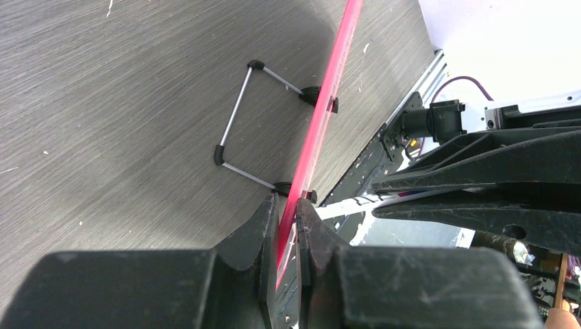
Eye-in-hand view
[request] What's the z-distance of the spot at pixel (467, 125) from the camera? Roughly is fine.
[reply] Somewhere near 22 inches.
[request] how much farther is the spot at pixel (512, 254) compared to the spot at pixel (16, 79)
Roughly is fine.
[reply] The spot at pixel (512, 254) is 101 inches farther back.
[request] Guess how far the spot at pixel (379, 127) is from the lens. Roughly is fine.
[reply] It's roughly 25 inches from the lens.
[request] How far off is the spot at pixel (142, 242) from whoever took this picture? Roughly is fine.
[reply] Depth: 13 inches.
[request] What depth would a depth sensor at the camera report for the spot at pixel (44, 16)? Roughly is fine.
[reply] About 11 inches from the camera.
